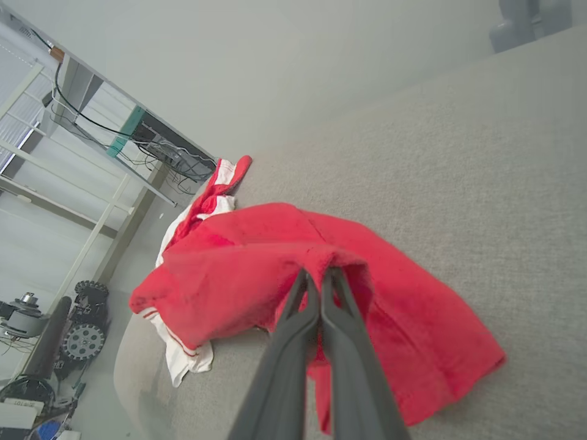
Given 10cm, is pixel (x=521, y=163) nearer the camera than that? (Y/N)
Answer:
N.
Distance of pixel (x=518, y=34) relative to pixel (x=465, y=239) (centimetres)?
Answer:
48.4cm.
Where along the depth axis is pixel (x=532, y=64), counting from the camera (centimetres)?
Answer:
24.1cm.
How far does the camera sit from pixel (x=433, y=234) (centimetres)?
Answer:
20.8cm.
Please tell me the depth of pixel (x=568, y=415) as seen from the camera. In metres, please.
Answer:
0.118m.
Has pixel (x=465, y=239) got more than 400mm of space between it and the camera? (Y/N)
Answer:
N.
